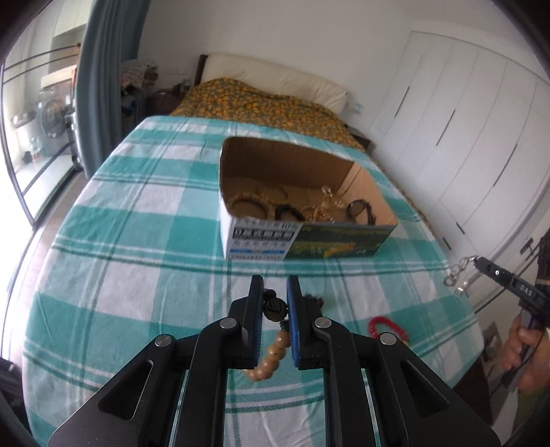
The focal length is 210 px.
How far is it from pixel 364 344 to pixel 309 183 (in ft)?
1.382

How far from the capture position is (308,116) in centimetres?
195.3

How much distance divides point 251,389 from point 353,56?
293.8cm

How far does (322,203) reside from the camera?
1.372 feet

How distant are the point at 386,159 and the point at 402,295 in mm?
2550

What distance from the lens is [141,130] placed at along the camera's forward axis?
484 millimetres

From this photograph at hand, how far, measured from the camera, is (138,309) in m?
0.195

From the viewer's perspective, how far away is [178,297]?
0.224 meters

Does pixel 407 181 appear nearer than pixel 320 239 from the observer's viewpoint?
No

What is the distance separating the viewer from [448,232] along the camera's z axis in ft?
4.962

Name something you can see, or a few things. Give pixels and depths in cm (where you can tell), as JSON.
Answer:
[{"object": "wooden bead bracelet", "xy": [271, 354]}, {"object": "checked cloth", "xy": [137, 275], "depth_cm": 22.4}, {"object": "red bead bracelet", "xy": [384, 326]}, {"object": "dark carved pendant", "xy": [274, 308], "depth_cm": 10.9}, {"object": "open cardboard box", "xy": [261, 242], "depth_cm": 26.9}]

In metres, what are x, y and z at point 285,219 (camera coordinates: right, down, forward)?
(0.021, -0.014, 0.364)

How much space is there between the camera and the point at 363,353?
6.2 centimetres

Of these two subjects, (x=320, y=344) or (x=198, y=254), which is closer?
(x=320, y=344)

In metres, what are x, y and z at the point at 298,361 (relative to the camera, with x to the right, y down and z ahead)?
(0.009, 0.046, 0.062)

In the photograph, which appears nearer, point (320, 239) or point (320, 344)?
point (320, 344)

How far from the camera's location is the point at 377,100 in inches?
89.25

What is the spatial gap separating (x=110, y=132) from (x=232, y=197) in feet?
5.634
